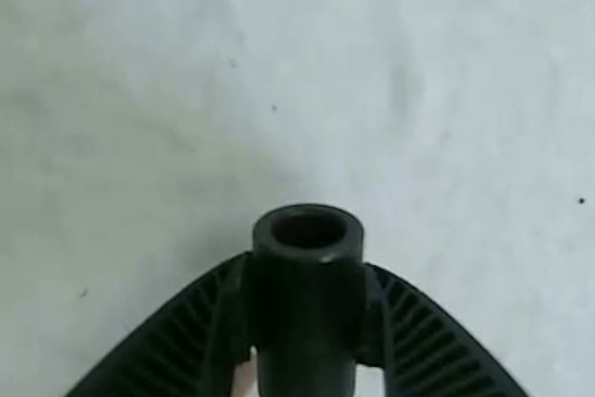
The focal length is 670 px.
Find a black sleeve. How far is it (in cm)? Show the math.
Location: (306, 324)
Endpoints: (246, 313), (364, 313)
Size in the image = 364 - 246 = 118 px
Real size ≈ 2.1 cm
Distance = focal length × real size / size in the image = 670 × 2.1 / 118 = 11.9 cm
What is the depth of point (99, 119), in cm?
13.8
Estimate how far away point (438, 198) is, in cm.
14.4
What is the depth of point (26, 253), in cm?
14.1
